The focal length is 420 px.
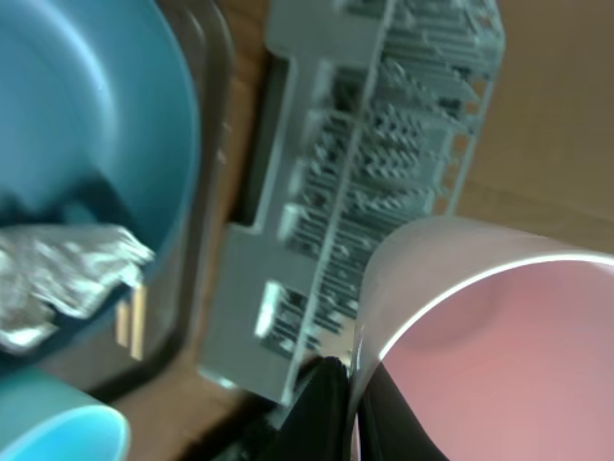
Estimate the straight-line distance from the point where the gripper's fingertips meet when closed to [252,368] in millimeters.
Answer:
311

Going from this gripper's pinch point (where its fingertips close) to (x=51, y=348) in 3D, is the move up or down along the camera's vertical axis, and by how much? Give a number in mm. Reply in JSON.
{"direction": "down", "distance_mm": 26}

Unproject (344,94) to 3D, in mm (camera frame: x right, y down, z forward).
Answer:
(30, -106, 322)

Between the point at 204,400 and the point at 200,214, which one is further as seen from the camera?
the point at 204,400

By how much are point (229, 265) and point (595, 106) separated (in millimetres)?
759

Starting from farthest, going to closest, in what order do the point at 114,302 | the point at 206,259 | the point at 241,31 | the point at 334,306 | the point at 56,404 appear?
the point at 334,306 → the point at 206,259 → the point at 241,31 → the point at 114,302 → the point at 56,404

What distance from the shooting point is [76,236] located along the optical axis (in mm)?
226

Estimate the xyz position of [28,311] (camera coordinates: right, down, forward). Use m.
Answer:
(-0.132, 0.039, 0.210)

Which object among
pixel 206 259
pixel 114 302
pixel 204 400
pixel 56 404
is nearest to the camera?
pixel 56 404

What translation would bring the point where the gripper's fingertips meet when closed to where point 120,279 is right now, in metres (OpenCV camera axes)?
(-0.111, -0.006, 0.146)

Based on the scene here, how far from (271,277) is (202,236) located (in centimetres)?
6.7

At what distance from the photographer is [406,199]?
70.4 centimetres

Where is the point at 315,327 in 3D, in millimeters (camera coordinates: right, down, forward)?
(10, 110, 477)

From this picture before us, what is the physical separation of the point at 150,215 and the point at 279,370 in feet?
0.621

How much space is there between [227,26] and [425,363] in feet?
0.866

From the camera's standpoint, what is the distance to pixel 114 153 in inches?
10.12

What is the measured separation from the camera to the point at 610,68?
2.355 feet

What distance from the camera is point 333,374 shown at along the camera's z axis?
0.083m

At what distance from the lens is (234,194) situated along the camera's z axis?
0.380m

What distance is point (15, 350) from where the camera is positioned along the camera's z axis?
0.213m

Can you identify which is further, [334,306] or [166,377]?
[334,306]

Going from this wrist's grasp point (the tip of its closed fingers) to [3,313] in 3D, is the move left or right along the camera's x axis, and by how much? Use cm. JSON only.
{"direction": "left", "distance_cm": 14.9}

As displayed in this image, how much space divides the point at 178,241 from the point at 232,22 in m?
0.170

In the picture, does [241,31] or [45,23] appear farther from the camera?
[241,31]

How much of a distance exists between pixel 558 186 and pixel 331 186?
660 millimetres

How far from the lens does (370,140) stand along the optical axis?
558 mm

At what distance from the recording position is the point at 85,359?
0.302 metres
